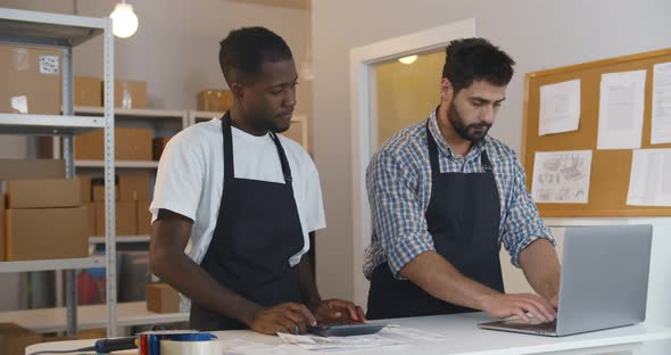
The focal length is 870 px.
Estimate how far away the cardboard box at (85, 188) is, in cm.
630.5
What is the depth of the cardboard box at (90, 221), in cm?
630.9
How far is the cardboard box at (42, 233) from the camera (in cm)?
334.2
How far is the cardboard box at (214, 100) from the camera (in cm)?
698.4
